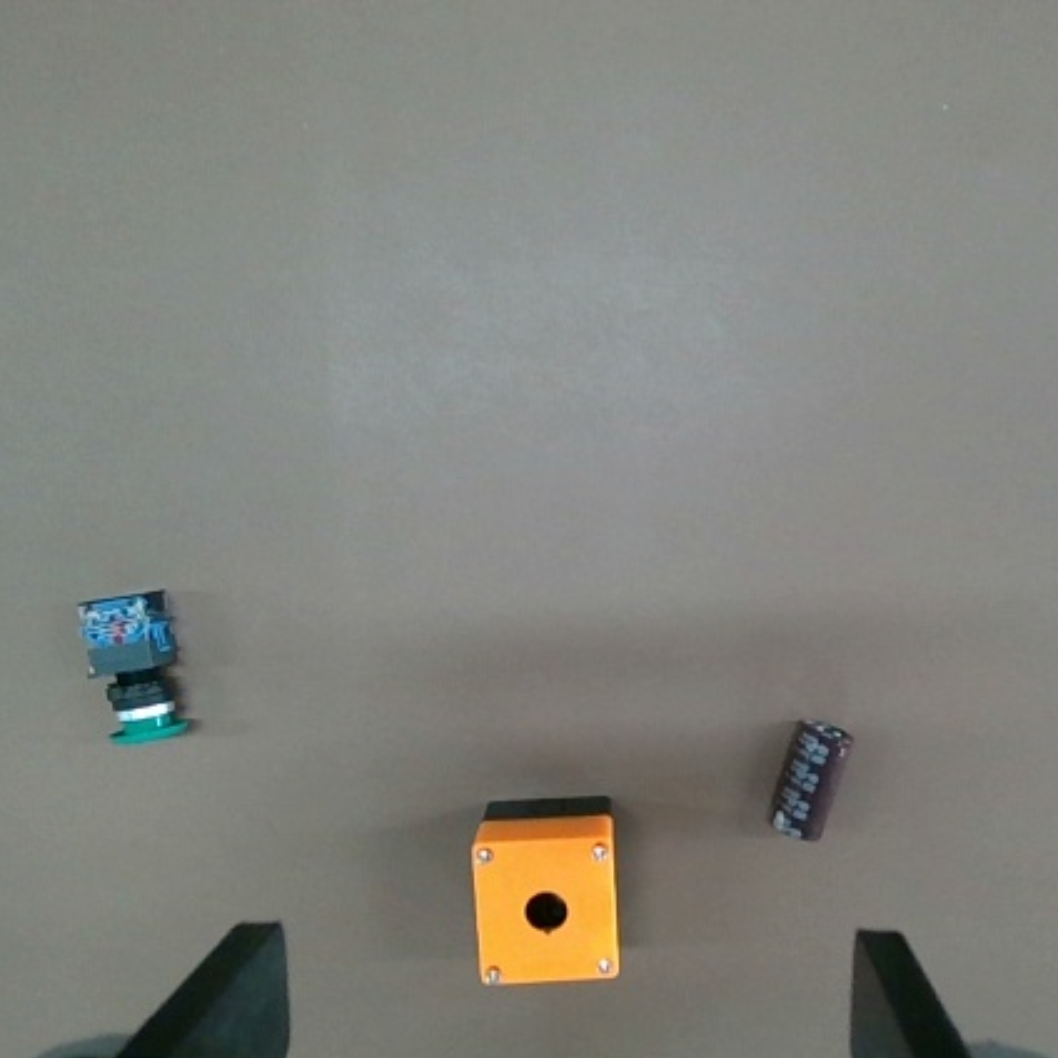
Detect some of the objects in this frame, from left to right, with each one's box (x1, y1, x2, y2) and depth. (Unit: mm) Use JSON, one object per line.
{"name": "yellow control box", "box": [472, 798, 619, 986], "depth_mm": 495}
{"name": "black cylindrical capacitor", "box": [771, 721, 853, 841], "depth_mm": 531}

